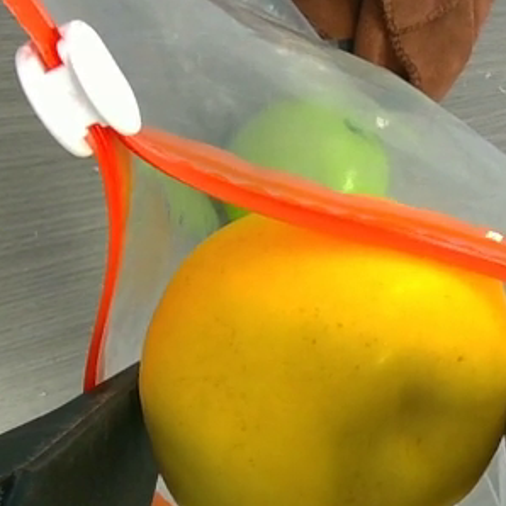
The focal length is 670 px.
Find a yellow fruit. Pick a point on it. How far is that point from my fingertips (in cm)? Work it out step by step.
Where the fingertips would meet: pixel (333, 377), depth ≈ 14.9 cm
Yellow fruit: pixel (330, 379), depth ≈ 11.6 cm
Ahead = object depth - fingertip depth = 11.6 - 14.9 = -3.3 cm
Right of the fingertips ≈ 0.0 cm
Down from the fingertips ≈ -0.3 cm
Straight-line distance = √(ahead² + right² + down²) = √((-3.3)² + 0.0² + (-0.3)²) = 3.3 cm
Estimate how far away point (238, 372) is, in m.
0.116
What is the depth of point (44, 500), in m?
0.088
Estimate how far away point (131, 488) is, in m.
0.123
